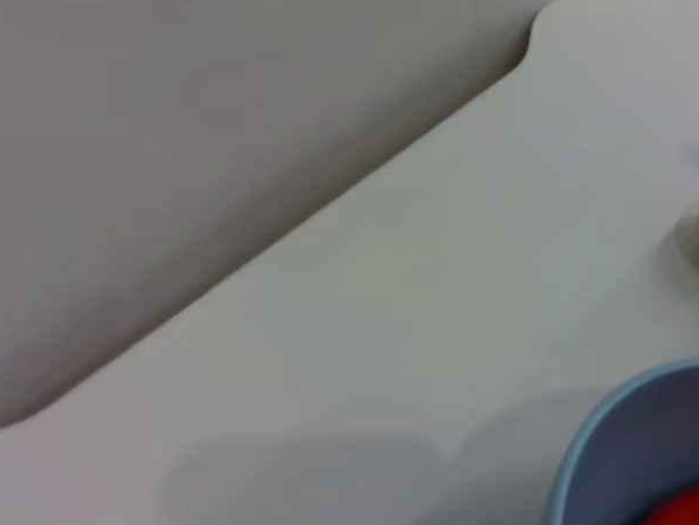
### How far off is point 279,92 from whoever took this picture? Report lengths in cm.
The distance between the lens and point 279,92 is 31.3 centimeters.

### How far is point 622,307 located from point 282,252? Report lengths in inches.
In the real scene, point 622,307 and point 282,252 are separated by 5.9 inches, point to point.

